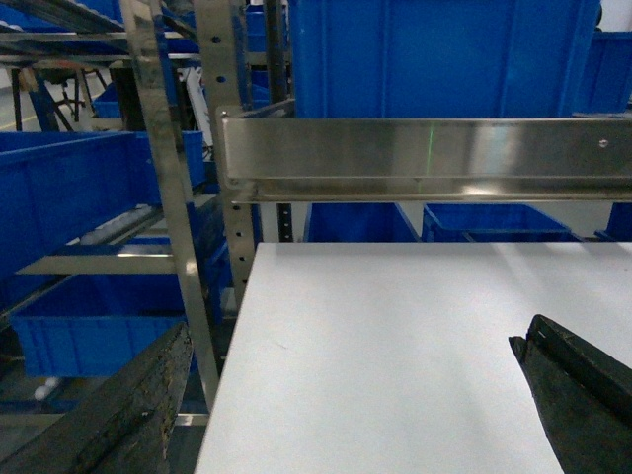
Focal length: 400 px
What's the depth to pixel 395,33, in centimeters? approx. 43 centimeters
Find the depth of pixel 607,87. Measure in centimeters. approx. 92 centimeters
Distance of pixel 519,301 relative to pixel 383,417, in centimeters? approx. 23 centimeters
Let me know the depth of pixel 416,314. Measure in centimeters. approx. 44 centimeters
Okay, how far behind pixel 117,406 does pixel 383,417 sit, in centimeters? approx. 26 centimeters
